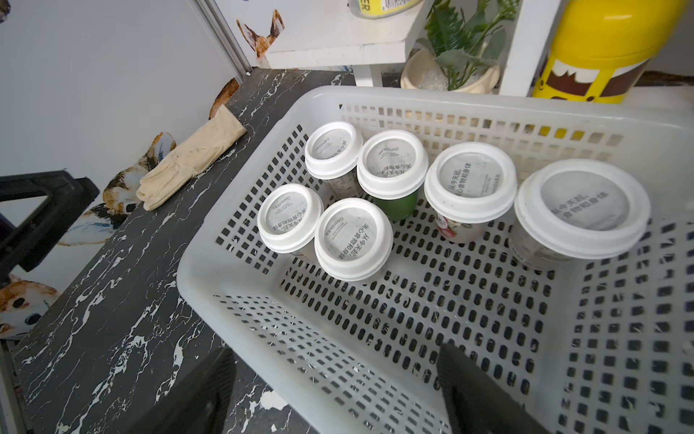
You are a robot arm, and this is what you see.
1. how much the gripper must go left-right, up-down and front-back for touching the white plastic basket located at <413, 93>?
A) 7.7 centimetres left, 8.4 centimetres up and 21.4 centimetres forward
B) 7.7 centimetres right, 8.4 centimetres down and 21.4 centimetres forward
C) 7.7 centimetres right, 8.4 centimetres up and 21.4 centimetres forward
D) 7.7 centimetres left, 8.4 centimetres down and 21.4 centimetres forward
C) 7.7 centimetres right, 8.4 centimetres up and 21.4 centimetres forward
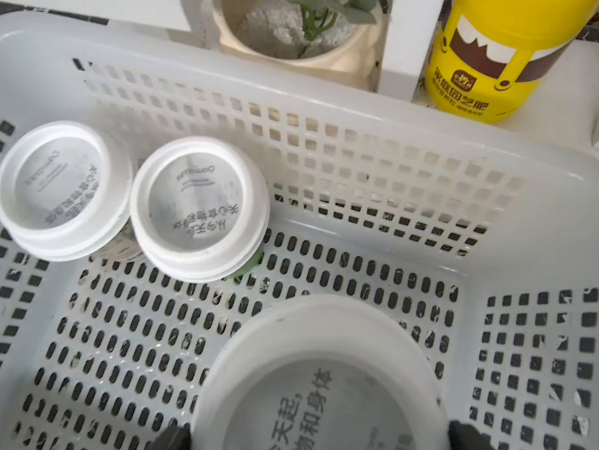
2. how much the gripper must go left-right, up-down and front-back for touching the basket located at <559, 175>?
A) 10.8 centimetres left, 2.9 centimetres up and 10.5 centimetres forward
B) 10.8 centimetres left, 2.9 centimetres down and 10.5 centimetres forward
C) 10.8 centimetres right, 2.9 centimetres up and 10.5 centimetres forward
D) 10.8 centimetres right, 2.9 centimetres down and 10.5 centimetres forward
C) 10.8 centimetres right, 2.9 centimetres up and 10.5 centimetres forward
